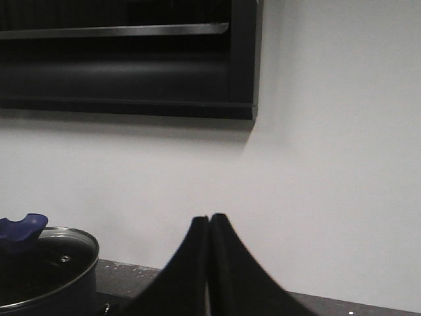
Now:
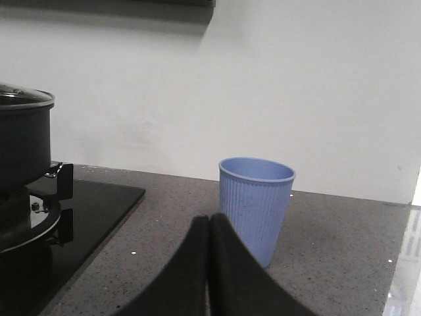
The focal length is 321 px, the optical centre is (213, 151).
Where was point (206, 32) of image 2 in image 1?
[250, 138]
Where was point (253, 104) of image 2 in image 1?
[303, 209]
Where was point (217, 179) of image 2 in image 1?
hidden
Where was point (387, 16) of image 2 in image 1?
out of view
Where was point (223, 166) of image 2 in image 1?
out of view
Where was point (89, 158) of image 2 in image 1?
[139, 257]
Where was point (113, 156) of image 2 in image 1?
[162, 256]
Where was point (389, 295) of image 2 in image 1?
out of view
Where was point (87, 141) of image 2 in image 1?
[137, 241]
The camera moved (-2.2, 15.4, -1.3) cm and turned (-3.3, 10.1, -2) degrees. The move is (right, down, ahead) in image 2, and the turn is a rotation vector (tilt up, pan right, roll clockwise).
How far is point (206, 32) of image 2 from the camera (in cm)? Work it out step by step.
In image 1: (250, 138)
Lens distortion: small
With the camera's turn undone = (250, 138) rotated by (3.3, -10.1, 2) degrees = (194, 120)
Parallax in y = 120 - 32 = 88 px
Pixels from centre = 120 - 151 = -31 px
Depth = (focal length × move down - pixels from centre × move ahead) / parallax = (321 × 15.4 - (-31) × (-1.3)) / 88 = (4943.4 - 40.3) / 88 = 4903.1 / 88 = 55.7 cm
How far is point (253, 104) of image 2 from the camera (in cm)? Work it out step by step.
In image 1: (303, 209)
Lens distortion: small
With the camera's turn undone = (303, 209) rotated by (3.3, -10.1, 2) degrees = (242, 191)
Parallax in y = 191 - 104 = 87 px
Pixels from centre = 191 - 151 = 40 px
Depth = (focal length × move down - pixels from centre × move ahead) / parallax = (321 × 15.4 - 40 × (-1.3)) / 87 = (4943.4 - (-52)) / 87 = 4995.4 / 87 = 57.4 cm
